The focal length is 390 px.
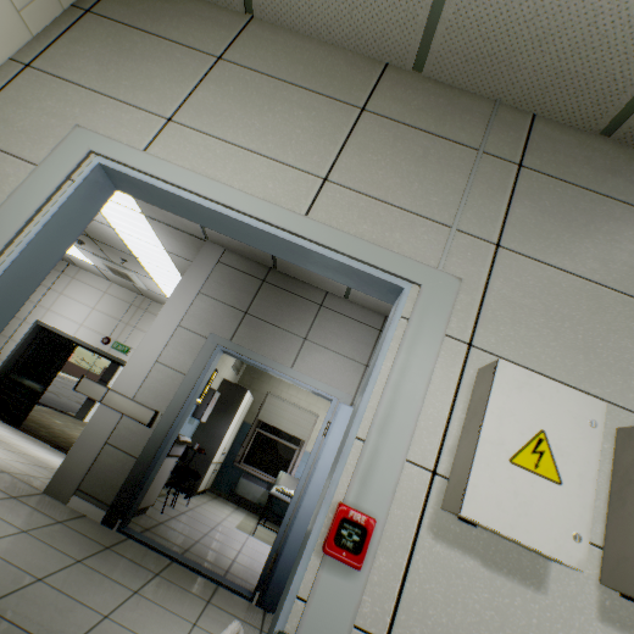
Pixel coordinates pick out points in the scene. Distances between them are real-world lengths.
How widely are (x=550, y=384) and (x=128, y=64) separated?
2397 millimetres

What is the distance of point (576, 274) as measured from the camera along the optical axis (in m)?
1.65

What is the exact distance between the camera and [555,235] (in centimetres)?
171

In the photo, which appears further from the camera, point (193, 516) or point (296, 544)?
point (193, 516)

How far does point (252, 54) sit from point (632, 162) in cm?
201

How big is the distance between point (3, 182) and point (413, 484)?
6.74ft

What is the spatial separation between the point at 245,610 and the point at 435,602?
3167 mm

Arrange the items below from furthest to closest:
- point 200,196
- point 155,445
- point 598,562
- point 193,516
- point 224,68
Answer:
point 193,516
point 155,445
point 224,68
point 200,196
point 598,562

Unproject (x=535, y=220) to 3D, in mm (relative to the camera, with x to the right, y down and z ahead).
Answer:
(988, -441, 1732)

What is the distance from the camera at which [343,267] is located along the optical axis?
5.42 feet

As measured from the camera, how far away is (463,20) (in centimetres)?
171

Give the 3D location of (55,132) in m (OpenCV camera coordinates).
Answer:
(-1.21, -0.86, 1.76)

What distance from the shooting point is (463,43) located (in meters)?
1.79

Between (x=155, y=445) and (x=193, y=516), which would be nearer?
(x=155, y=445)

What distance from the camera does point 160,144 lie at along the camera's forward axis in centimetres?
177

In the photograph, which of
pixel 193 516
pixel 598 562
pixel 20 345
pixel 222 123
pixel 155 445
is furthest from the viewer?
pixel 20 345

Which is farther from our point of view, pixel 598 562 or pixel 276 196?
pixel 276 196

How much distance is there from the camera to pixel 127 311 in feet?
32.9

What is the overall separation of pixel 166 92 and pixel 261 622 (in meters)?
4.16

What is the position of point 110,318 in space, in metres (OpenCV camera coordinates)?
(-5.24, 0.02, 9.94)

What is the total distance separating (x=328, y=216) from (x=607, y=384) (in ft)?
4.18

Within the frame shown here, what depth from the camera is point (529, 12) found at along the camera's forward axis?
1584 mm

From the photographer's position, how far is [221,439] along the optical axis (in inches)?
301
